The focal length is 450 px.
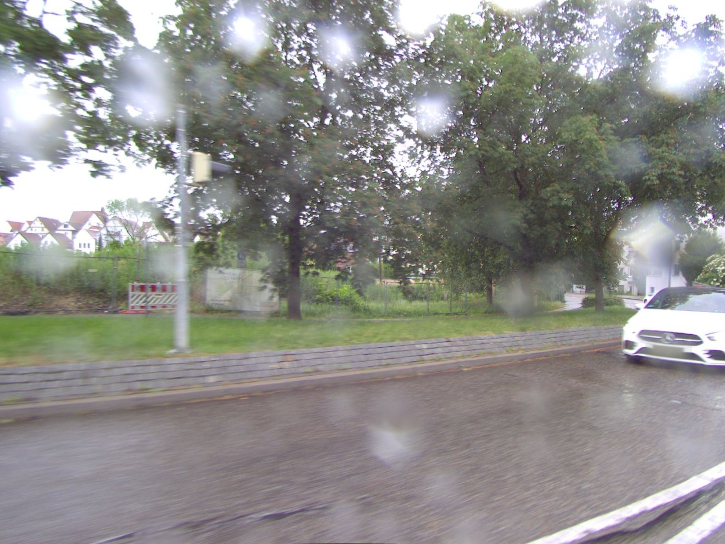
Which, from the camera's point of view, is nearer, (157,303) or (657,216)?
(157,303)

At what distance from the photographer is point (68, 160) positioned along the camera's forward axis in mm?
7782

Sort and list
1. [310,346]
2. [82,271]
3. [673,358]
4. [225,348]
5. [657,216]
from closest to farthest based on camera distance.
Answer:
[225,348] < [310,346] < [673,358] < [82,271] < [657,216]

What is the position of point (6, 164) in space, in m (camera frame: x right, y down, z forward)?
(-5.37, -1.56, 6.58)

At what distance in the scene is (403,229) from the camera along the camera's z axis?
1114 centimetres

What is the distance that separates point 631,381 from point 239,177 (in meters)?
8.89

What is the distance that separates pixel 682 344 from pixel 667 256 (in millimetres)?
59440

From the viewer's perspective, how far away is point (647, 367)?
8776 mm

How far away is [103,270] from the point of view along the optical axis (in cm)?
1714

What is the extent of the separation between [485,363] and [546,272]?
7720 mm

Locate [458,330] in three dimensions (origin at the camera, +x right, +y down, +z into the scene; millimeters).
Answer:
(1947, 1147, 9113)

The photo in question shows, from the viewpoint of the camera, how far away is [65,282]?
53.1 feet

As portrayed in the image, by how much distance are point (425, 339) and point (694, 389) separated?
510 centimetres

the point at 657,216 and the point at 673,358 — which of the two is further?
the point at 657,216

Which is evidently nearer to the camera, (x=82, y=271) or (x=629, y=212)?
(x=82, y=271)

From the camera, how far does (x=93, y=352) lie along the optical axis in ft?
19.1

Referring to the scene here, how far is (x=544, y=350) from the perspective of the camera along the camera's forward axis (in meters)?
9.47

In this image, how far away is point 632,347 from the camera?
356 inches

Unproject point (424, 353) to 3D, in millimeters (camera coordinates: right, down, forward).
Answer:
(1052, 1338, 7677)

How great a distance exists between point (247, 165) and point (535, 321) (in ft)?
26.2

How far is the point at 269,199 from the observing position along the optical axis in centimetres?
1062

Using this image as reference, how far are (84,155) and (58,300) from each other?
32.8 ft

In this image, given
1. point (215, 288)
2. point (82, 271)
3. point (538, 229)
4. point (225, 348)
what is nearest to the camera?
point (225, 348)
